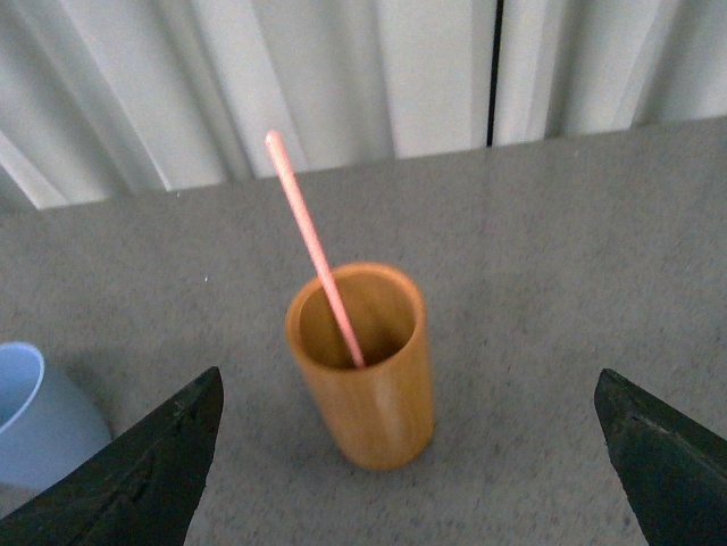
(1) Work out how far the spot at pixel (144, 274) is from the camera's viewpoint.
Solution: Approx. 0.511 metres
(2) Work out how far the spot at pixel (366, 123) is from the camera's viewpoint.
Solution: Approx. 0.591 metres
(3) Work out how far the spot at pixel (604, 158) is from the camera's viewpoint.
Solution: Approx. 0.539 metres
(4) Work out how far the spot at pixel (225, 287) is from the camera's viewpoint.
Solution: Approx. 0.478 metres
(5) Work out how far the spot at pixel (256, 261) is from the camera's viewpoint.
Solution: Approx. 0.500 metres
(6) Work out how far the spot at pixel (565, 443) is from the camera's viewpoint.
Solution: Approx. 0.321 metres
